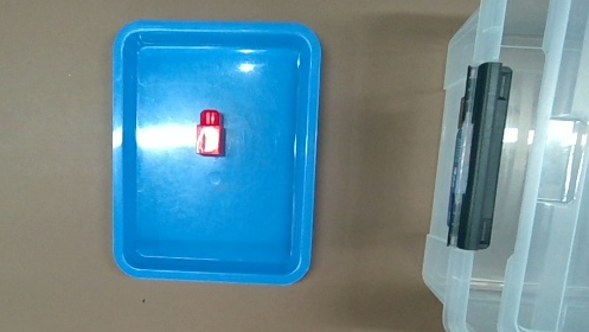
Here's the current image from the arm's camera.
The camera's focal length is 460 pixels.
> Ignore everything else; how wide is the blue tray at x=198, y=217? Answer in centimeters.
26.2 cm
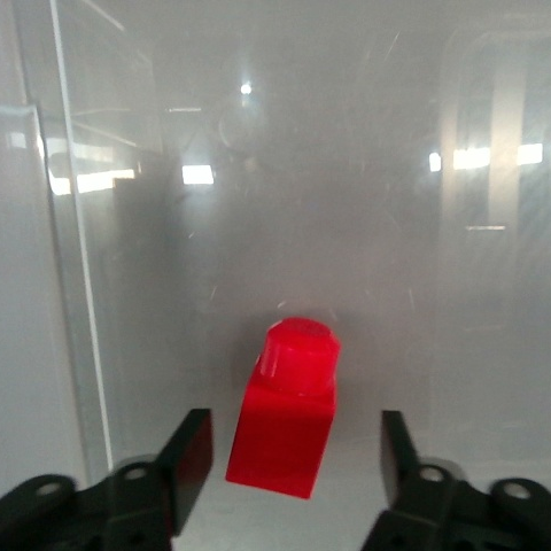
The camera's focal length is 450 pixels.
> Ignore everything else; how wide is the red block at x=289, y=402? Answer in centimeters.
3.0 cm
